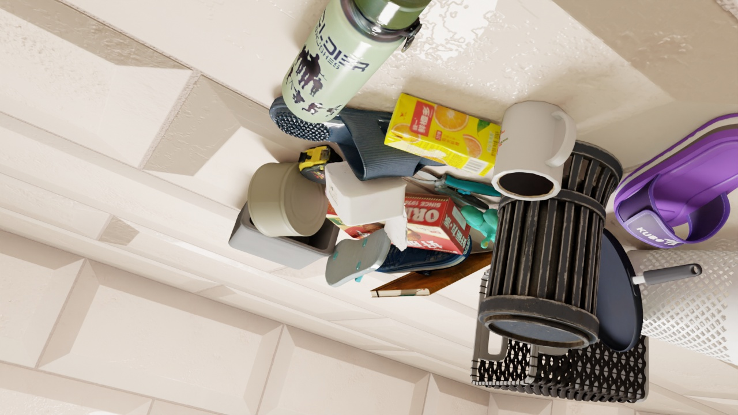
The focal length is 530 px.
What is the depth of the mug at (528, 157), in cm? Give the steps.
Opposite edges: (541, 101), (525, 200)
Physical span ≈ 11.4 cm
Apparent span = √((541 - 525)² + (200 - 101)²) = 100 px
Depth = focal length × physical span / apparent span = 530 × 11.4 / 100 = 60.4 cm
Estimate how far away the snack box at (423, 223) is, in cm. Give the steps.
Opposite edges: (328, 205), (471, 227)
Physical span ≈ 25.3 cm
Apparent span = √((471 - 328)² + (227 - 205)²) = 145 px
Depth = focal length × physical span / apparent span = 530 × 25.3 / 145 = 92.5 cm
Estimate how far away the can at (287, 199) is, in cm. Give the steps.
Opposite edges: (246, 200), (327, 200)
Physical span ≈ 13.6 cm
Apparent span = 327 - 246 = 81 px
Depth = focal length × physical span / apparent span = 530 × 13.6 / 81 = 89.0 cm
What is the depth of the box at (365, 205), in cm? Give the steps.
Opposite edges: (327, 164), (405, 248)
Physical span ≈ 17.2 cm
Apparent span = √((405 - 327)² + (248 - 164)²) = 115 px
Depth = focal length × physical span / apparent span = 530 × 17.2 / 115 = 79.3 cm
